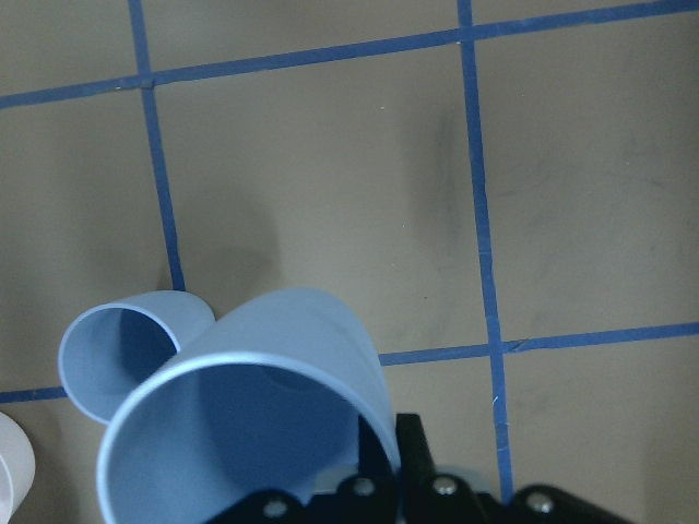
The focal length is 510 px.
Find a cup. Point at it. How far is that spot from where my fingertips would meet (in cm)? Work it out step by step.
Where the fingertips would meet: pixel (389, 444), depth ≈ 16.0 cm
Cup: pixel (120, 341), depth ≈ 36.6 cm
Forward = object depth − fingertip depth = 36.6 − 16.0 = 20.6 cm
Right of the fingertips ≈ -17.8 cm
Down from the fingertips ≈ -0.1 cm
Distance = √(forward² + right² + down²) = √(20.6² + (-17.8)² + (-0.1)²) = 27.2 cm
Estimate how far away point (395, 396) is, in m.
0.411
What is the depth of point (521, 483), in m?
0.415
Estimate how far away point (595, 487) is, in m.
0.412
